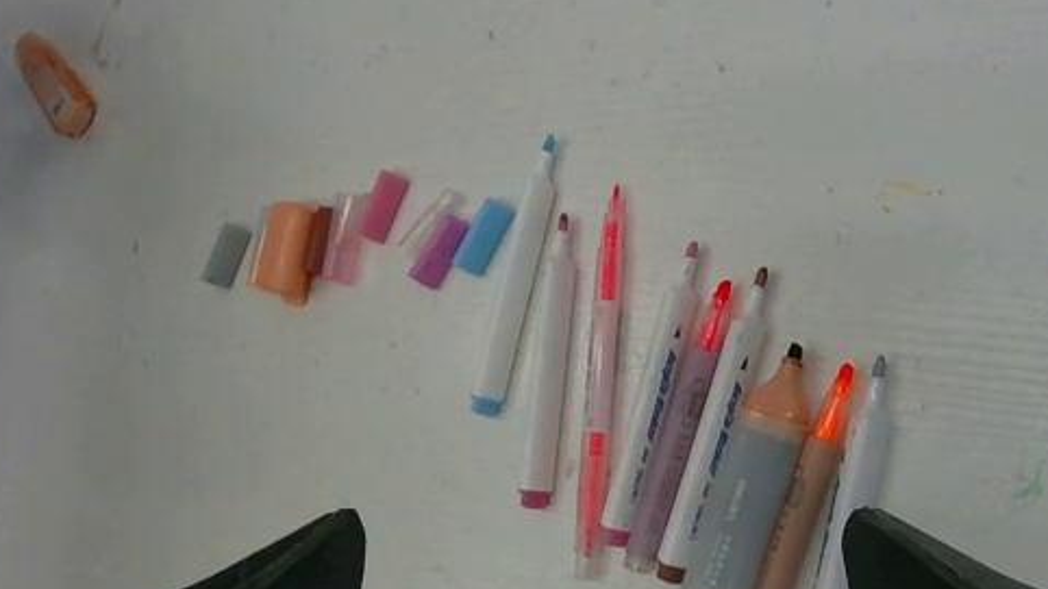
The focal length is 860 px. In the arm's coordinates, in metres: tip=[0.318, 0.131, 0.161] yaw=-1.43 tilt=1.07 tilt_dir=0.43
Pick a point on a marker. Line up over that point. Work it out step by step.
Marker: at (866, 446)
Where the gripper would land: (807, 486)
Error right in the picture ≈ 0.018 m
Error up in the picture ≈ 0.013 m
Picture right, in the arm's axes = (cos(yaw), sin(yaw)) = (cos(-1.43), sin(-1.43)) = (0.140, -0.990)
Picture up, in the arm's axes = (-sin(yaw), cos(yaw)) = (0.990, 0.140)
Move = error right * picture right + error up * picture up = 0.018 * (0.140, -0.990) + 0.013 * (0.990, 0.140) = (0.015, -0.016) m
New position = tip + move = (0.318, 0.131) + (0.015, -0.016) = (0.333, 0.115) m
Distance to move = sqrt(0.015^2 + (-0.016)^2) = 0.022 m
Lined up to begin with (within 0.02 m)? 0.022 >= 0.02, so no
